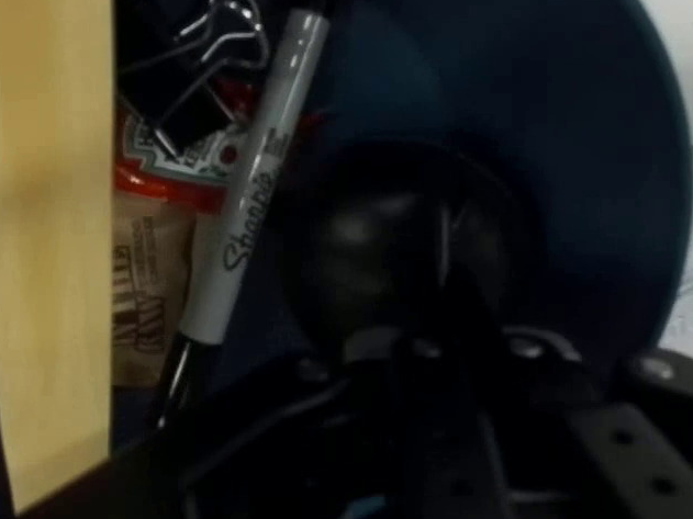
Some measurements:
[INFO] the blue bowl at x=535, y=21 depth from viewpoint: 16.5 centimeters.
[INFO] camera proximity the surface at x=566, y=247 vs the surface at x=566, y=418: The surface at x=566, y=418.
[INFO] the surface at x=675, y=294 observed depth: 18.7 centimeters.
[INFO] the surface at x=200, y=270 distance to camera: 20.9 centimeters.
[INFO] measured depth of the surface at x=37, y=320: 13.5 centimeters.
